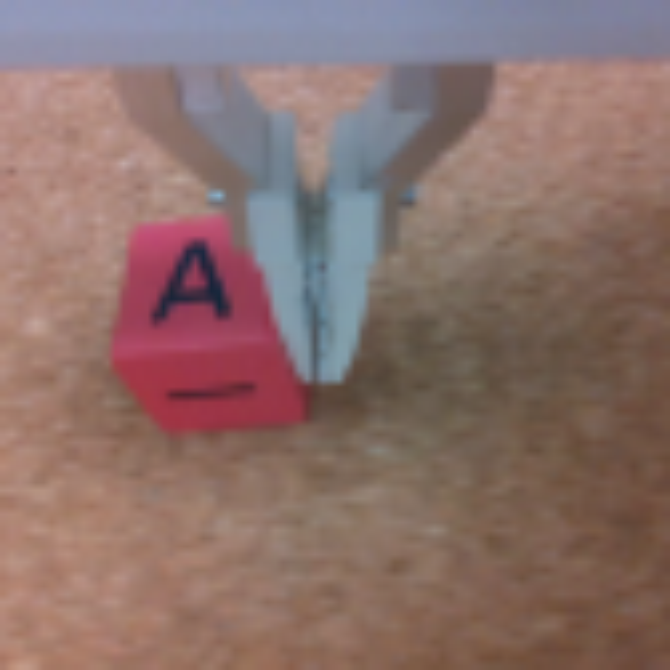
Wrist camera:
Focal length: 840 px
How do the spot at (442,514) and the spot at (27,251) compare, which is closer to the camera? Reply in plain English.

The closer one is the spot at (442,514).

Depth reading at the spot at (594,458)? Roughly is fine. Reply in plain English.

180 millimetres from the camera.

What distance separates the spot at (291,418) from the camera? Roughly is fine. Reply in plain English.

It's roughly 190 millimetres from the lens.

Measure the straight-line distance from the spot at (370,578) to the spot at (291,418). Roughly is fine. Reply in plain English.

roughly 40 millimetres

